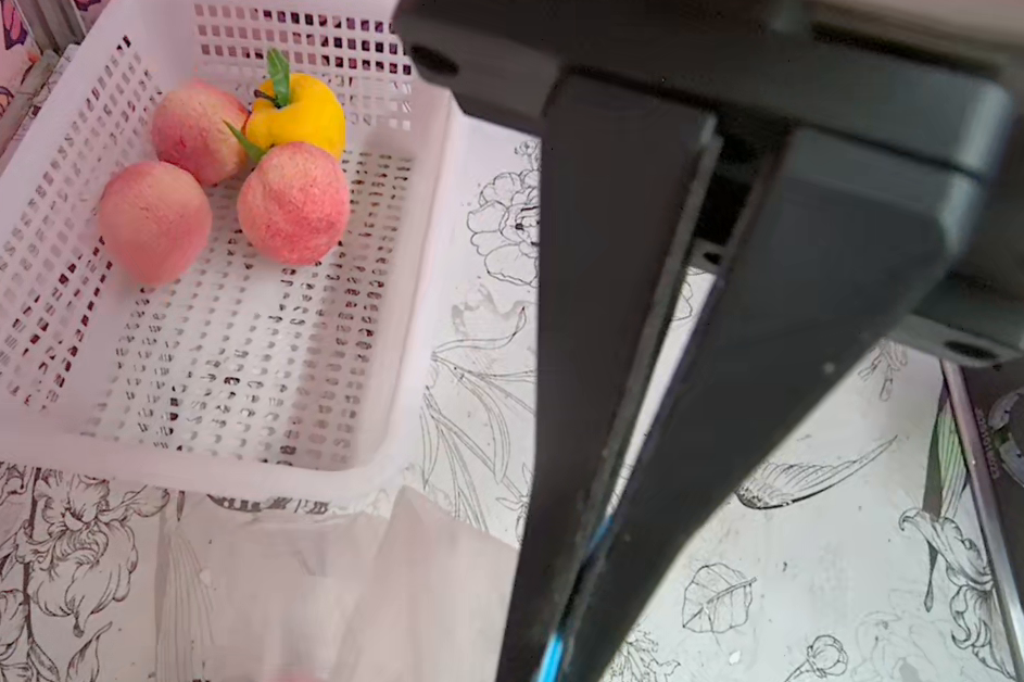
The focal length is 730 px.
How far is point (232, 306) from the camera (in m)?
0.51
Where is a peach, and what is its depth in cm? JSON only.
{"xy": [156, 207], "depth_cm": 46.3}
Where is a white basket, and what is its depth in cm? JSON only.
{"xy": [243, 379], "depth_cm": 47.7}
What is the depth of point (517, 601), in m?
0.10
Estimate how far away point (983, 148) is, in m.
0.08
